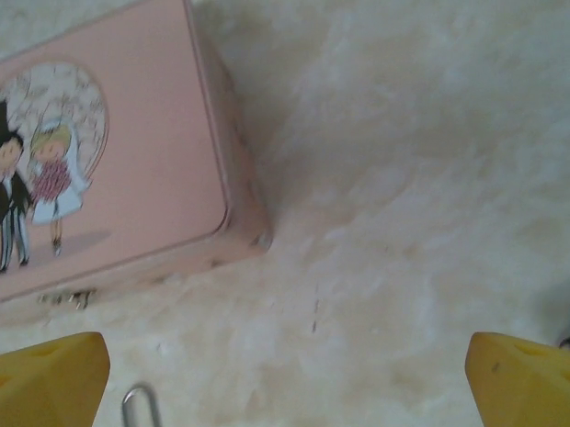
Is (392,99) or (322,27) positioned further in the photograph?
(322,27)

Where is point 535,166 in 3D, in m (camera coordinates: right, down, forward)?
(0.170, -0.032, 0.243)

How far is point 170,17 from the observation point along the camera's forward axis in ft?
0.763

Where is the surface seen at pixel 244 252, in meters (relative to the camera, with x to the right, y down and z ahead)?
(-0.028, 0.026, 0.247)

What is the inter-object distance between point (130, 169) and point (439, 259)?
0.672 ft

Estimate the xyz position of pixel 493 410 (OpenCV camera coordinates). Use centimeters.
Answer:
(4.9, 4.6, 8.4)

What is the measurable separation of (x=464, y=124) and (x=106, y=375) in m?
0.266

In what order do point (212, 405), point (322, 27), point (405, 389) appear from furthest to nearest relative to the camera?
1. point (322, 27)
2. point (212, 405)
3. point (405, 389)

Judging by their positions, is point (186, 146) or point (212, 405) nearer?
point (186, 146)

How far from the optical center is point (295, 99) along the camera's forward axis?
0.971 ft

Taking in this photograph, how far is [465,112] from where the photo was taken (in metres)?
0.263

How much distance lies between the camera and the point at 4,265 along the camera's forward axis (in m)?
0.213

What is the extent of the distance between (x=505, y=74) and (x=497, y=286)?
6.09 inches

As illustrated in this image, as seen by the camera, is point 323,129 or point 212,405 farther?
point 323,129

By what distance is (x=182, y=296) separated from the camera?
0.902 feet

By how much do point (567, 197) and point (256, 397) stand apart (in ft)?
0.808

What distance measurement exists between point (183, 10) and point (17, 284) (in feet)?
0.642

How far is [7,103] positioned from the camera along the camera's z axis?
0.244 m

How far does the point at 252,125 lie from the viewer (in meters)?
0.299

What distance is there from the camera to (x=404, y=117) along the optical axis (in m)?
0.272

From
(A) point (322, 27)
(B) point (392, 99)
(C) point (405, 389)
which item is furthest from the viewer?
(A) point (322, 27)

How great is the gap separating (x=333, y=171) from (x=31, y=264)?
205 millimetres

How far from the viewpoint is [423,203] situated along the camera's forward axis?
0.832 feet
